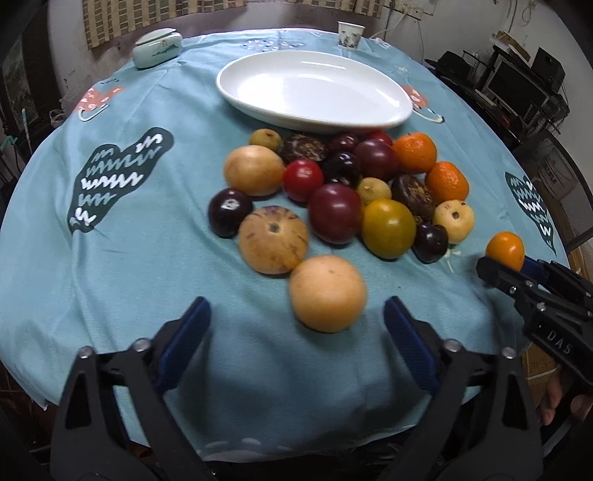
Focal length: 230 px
### What distance separates the tan fruit at (328, 292) from the camera?
(A) 19cm (B) 11cm (C) 60cm (D) 34cm
B

### What is the true 3D distance from the tan fruit at (328, 292) to the surface at (288, 242)?
(A) 7cm (B) 4cm
B

### Guess how far the surface at (308, 95) is from the lens.
(A) 13cm (B) 26cm (C) 51cm
B

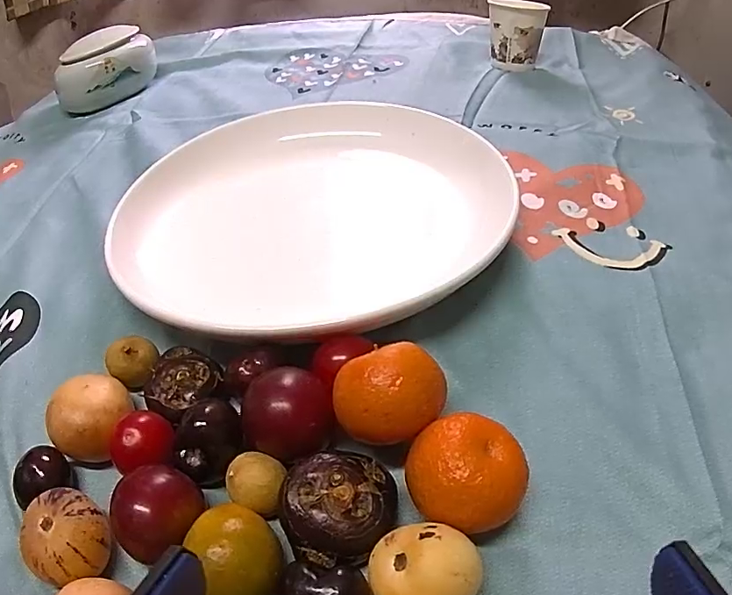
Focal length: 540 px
### What distance separates the large white plate at (305, 217) from the camera?
(A) 35cm (B) 19cm
A

### What is the true 3D distance from the large white plate at (305, 217) to the surface at (684, 237)?
(A) 42cm (B) 26cm
B

### Guess how far the surface at (39, 497) is from the lens.
(A) 10cm (B) 18cm
B

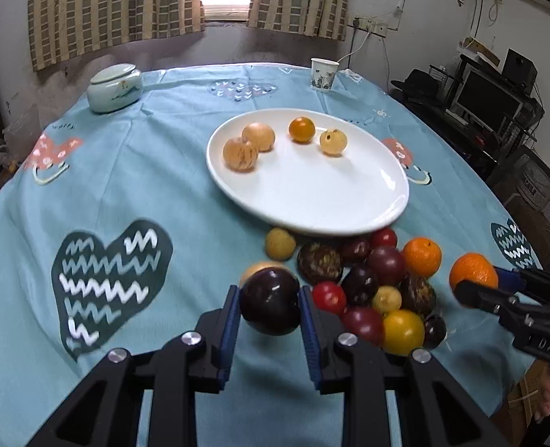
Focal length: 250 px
### What distance separates the surface at (218, 250) from the camera?
(A) 32cm (B) 22cm
B

### What is the true 3D distance from the white plate at (308, 198) to the paper cup at (324, 74)?
(A) 29cm (B) 43cm
B

### Guess how far the lidded ceramic jar at (114, 87) is from the lens.
(A) 21cm (B) 37cm
B

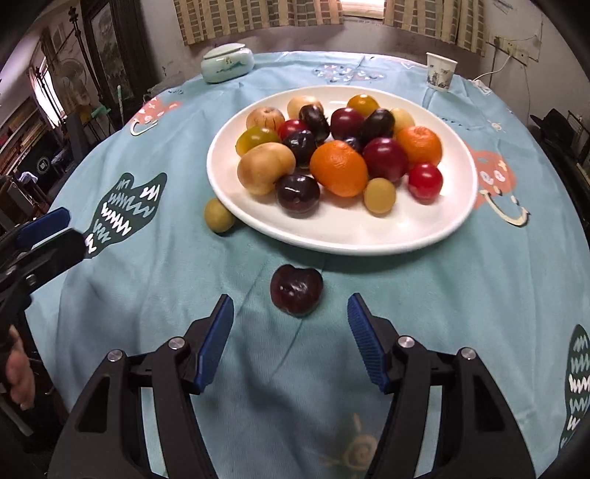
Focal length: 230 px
### What distance separates the dark red cherry-like fruit at (296, 290) from the camera?
(A) 13cm (B) 8cm (C) 21cm
A

### What is the true 3D distance from the white oval plate at (435, 228) to the dark red cherry-like fruit at (296, 290)?
(A) 10cm (B) 6cm
A

### Guess how far the white oval plate at (435, 228) is from the lens.
(A) 21cm (B) 13cm (C) 5cm (D) 8cm
B

